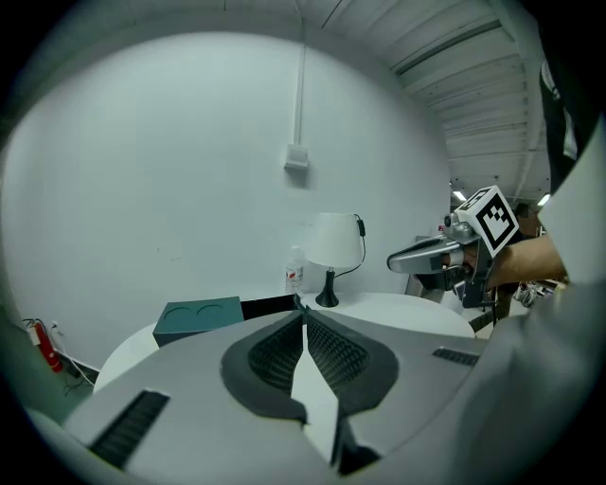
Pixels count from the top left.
The distance between the lens and the spot at pixel (x=332, y=224) is 17.4 inches.
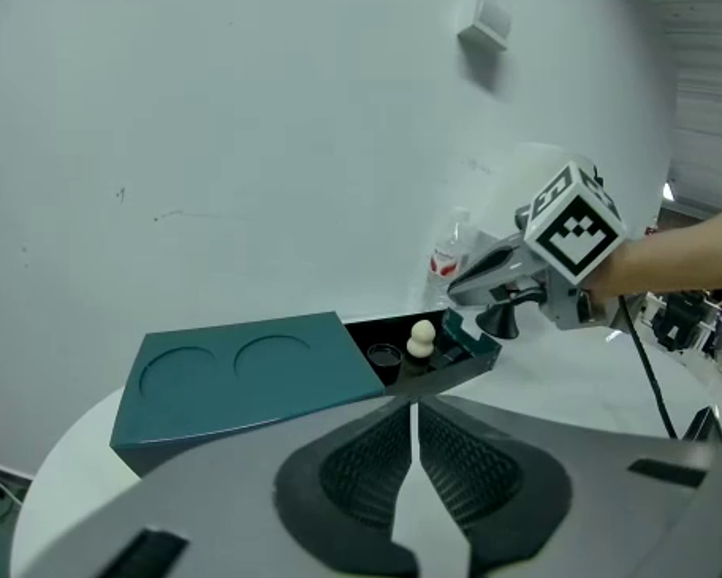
The distance between the lens and the spot at pixel (x=482, y=230) is 14.0 inches.
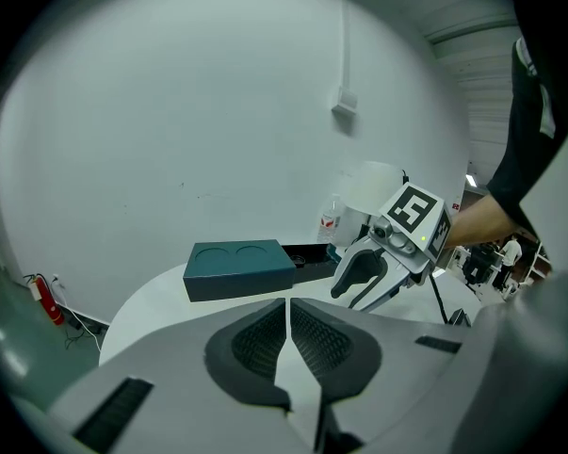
The distance between the lens and the spot at pixel (x=368, y=112) is 17.2 inches.
